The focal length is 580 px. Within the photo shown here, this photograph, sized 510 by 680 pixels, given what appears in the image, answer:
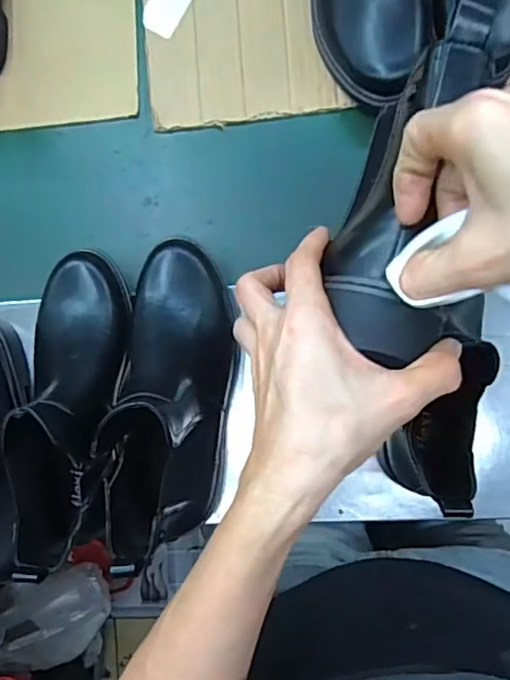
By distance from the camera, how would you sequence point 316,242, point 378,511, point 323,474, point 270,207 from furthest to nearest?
point 270,207, point 378,511, point 316,242, point 323,474

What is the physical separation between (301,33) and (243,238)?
0.208 m

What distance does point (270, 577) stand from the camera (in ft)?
0.887

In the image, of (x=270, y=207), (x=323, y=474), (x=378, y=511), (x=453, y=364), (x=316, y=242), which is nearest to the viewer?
(x=323, y=474)

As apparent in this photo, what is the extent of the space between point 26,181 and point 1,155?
0.039m

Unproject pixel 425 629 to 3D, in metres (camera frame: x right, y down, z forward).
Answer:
(0.108, 0.186, 0.355)

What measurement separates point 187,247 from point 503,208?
35.0cm

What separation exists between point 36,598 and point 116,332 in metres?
0.607

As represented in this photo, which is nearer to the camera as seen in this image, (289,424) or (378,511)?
(289,424)

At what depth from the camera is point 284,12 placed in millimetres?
621

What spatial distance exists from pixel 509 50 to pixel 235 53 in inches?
10.05

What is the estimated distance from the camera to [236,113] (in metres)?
0.617

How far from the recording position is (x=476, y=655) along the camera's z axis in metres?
0.342

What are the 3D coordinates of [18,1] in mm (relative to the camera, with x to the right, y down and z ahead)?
(-256, -358, 653)

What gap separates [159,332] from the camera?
0.501 metres

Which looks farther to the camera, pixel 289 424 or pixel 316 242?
pixel 316 242

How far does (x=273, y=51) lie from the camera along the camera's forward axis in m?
0.617

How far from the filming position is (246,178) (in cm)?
61.2

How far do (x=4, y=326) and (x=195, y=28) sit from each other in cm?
36.0

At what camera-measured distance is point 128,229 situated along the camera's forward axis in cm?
60.6

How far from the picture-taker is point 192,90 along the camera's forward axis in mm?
621

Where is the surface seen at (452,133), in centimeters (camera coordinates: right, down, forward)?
(7.4, -7.7, 23.5)

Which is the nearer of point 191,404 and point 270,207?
point 191,404
